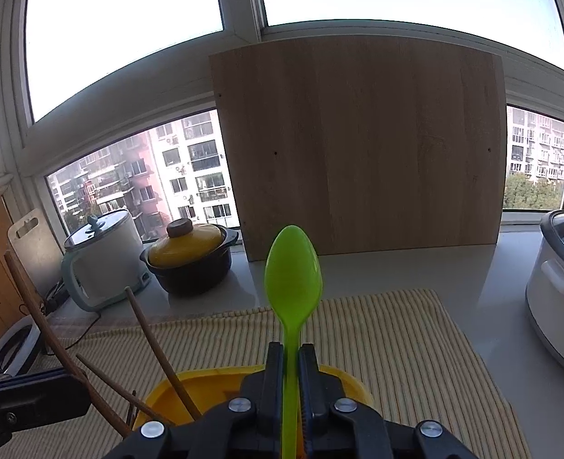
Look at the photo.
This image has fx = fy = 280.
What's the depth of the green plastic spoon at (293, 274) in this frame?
The camera is 0.130 m from the green plastic spoon at (293, 274).
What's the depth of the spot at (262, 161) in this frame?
The camera is 0.489 m from the spot at (262, 161).
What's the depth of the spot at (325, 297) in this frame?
The camera is 0.430 m from the spot at (325, 297).
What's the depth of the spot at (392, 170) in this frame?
The camera is 0.470 m from the spot at (392, 170).
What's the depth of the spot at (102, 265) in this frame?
The camera is 0.462 m from the spot at (102, 265).
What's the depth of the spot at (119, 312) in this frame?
The camera is 0.471 m from the spot at (119, 312).
